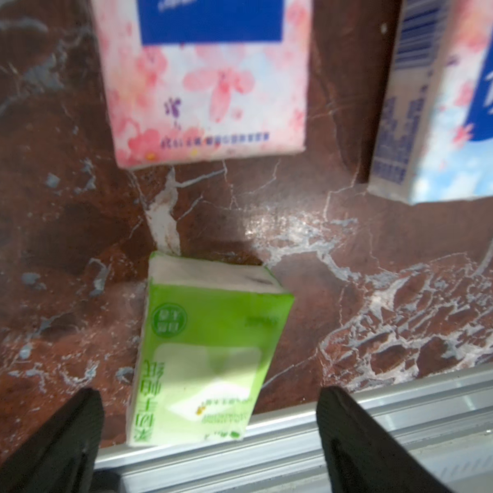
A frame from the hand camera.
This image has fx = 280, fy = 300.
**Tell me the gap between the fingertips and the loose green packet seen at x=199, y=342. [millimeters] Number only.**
19

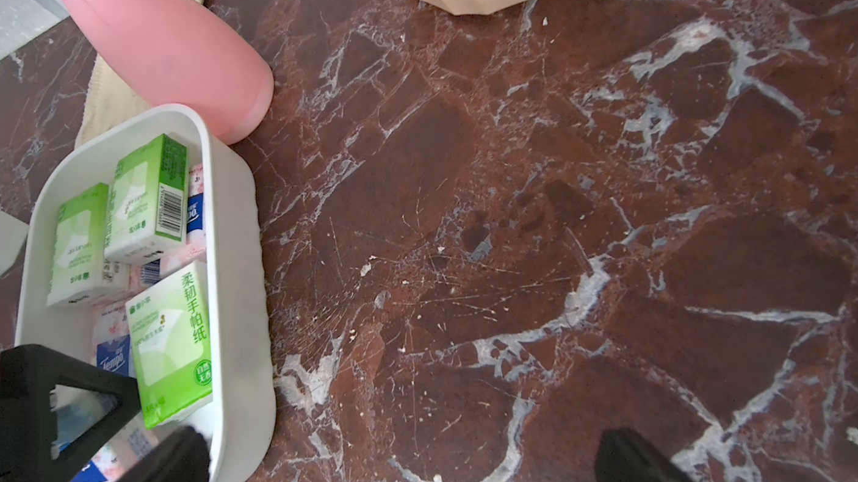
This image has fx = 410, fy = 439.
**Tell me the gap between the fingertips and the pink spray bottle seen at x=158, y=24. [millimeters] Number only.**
283

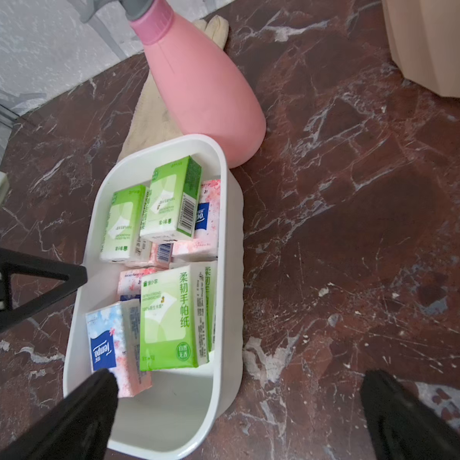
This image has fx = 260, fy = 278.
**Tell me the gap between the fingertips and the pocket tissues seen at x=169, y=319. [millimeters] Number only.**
125

